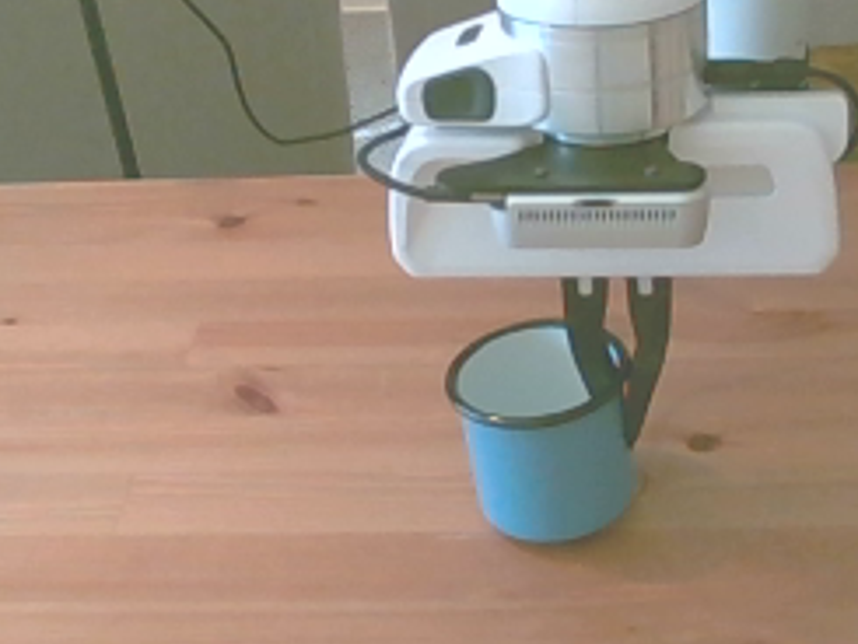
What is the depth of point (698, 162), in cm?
57.7
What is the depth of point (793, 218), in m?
0.580
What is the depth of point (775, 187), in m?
0.575
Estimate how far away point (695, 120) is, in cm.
56.6
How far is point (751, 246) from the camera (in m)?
0.589
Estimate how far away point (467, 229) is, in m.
0.602
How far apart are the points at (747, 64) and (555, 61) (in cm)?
8.6
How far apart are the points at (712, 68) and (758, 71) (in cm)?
1.9
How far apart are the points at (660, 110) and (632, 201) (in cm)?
5.3
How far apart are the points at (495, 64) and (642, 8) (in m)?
0.064
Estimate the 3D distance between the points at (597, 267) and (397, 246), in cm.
9.0
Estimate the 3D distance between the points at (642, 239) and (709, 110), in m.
0.065
